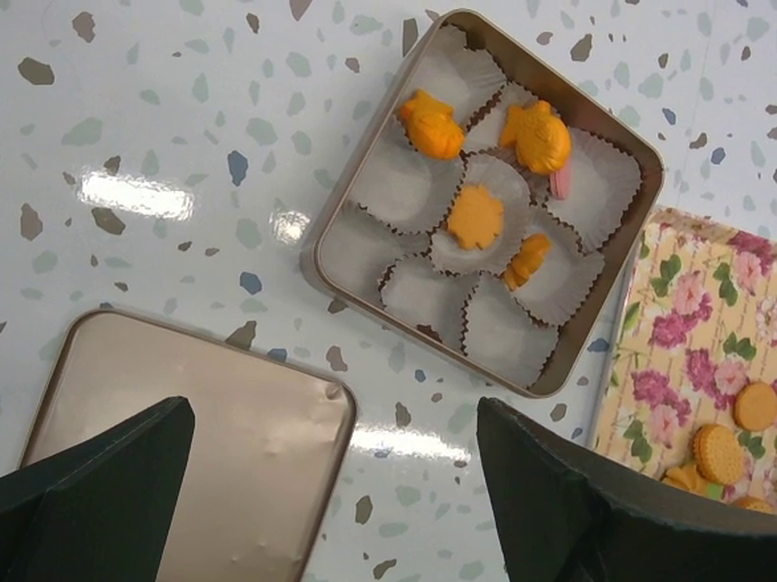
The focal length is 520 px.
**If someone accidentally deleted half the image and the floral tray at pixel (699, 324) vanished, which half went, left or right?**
Right

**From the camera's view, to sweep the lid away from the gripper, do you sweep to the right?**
No

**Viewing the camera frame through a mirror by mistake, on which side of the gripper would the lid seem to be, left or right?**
Right

